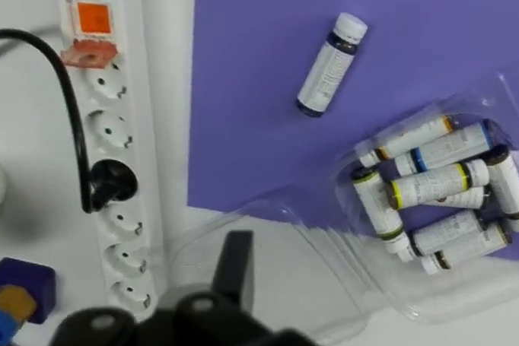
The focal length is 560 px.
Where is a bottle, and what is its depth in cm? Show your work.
Pixel: (340, 46)
Edges: (306, 114), (355, 18)
Size in the image = sqrt((355 - 306)^2 + (114 - 18)^2) = 108 px
True size ≈ 8.2 cm
Depth = focal length * true size / size in the image = 560 * 8.2 / 108 = 42.5 cm
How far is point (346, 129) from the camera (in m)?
0.465
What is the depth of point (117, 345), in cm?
10.1
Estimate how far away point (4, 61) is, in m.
0.456
